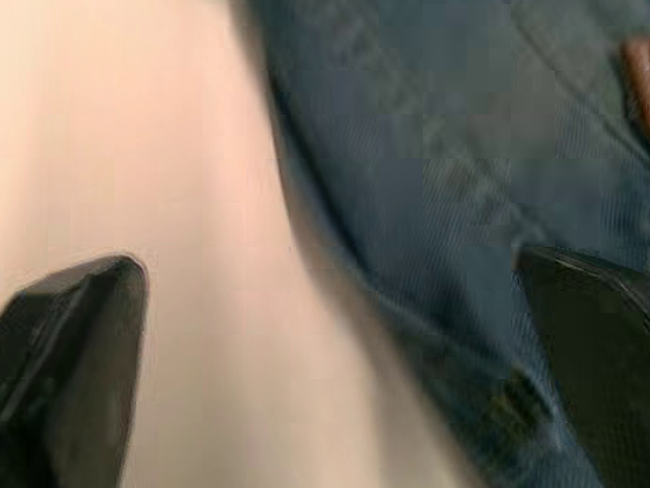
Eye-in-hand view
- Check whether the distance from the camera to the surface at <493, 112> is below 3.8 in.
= nope
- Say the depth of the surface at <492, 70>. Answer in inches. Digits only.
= 6.2
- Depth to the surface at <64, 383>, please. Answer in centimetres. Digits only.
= 6.1
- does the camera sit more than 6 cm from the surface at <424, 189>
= yep
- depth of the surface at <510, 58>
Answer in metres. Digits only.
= 0.160
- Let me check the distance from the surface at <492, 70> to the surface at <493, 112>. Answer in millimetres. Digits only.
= 15
